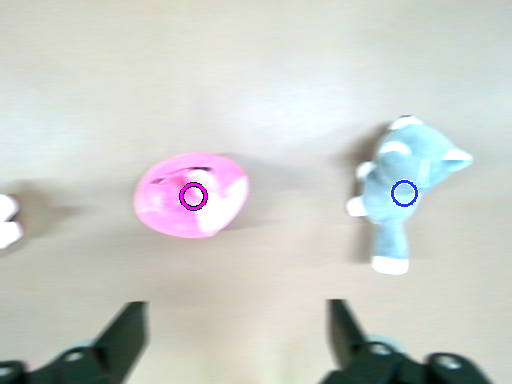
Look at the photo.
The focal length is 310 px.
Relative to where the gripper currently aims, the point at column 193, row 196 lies eight centimetres to the left and two centimetres up.
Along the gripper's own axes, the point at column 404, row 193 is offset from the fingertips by twenty-six centimetres to the right, two centimetres up and thirty-five centimetres forward.
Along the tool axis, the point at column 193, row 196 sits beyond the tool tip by thirty-one centimetres.
